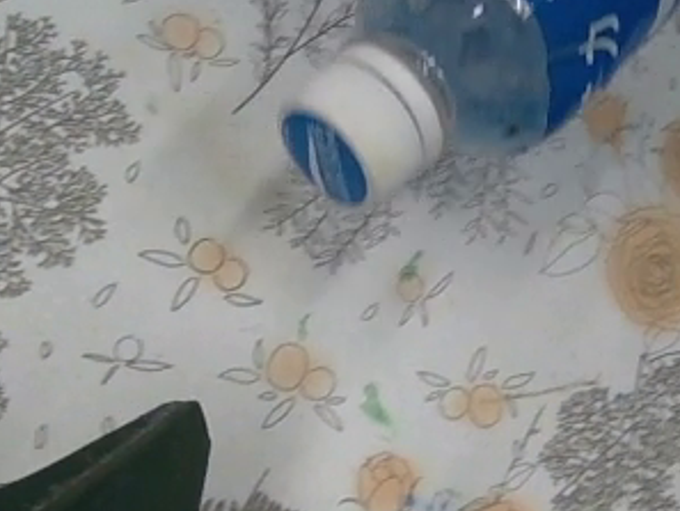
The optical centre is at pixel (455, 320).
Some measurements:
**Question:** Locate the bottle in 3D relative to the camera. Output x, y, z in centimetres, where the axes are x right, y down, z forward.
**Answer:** (1.0, -6.4, 18.8)

